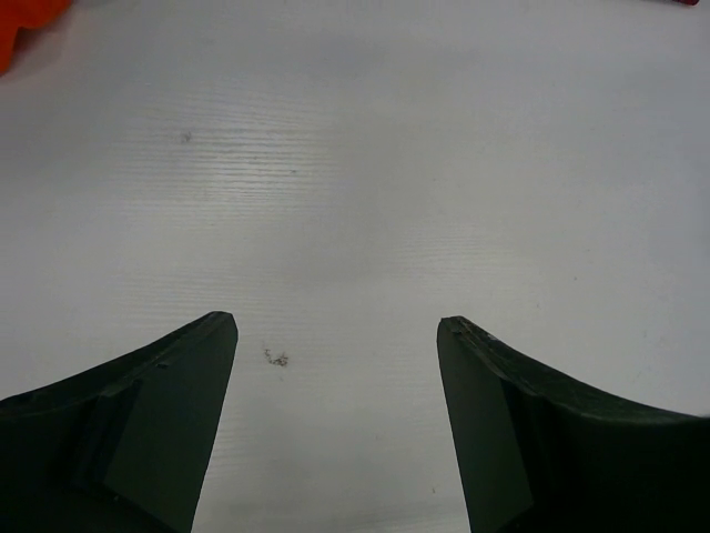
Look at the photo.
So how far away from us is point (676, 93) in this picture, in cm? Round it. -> 36
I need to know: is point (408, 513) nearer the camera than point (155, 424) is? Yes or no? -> No
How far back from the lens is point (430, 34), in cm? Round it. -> 32
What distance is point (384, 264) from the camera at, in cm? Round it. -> 31
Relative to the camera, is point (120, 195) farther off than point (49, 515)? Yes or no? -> Yes
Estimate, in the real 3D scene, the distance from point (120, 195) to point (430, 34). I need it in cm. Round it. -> 25
